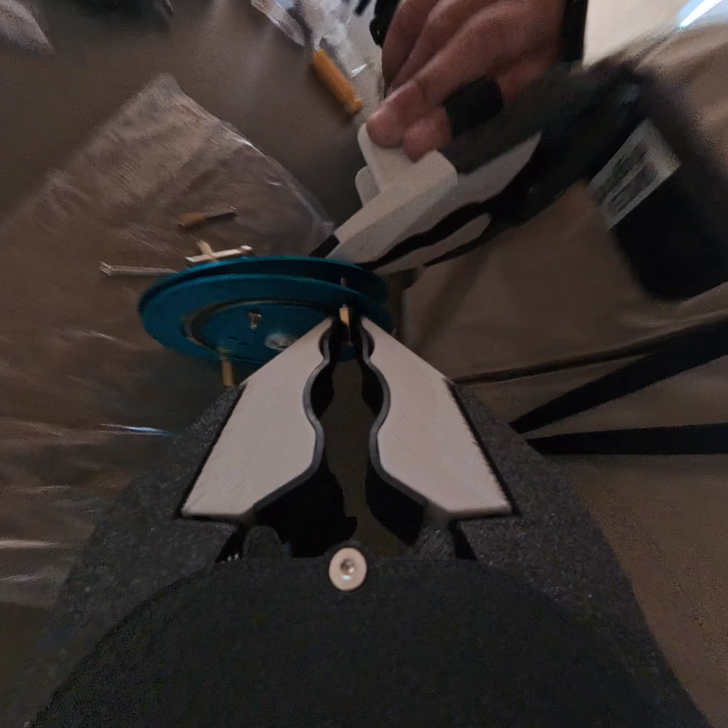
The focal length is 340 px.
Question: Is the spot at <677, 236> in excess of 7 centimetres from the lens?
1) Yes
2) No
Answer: 1

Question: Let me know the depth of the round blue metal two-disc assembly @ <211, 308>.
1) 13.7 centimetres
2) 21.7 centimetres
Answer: 1

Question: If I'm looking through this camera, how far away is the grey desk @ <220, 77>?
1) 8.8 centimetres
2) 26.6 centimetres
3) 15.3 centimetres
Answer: 2

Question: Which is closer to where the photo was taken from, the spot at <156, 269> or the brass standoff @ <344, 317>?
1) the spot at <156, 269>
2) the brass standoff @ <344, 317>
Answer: 2

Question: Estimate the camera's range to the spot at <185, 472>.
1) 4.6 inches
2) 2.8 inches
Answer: 2

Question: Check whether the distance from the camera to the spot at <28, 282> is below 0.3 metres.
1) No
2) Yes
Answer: 2

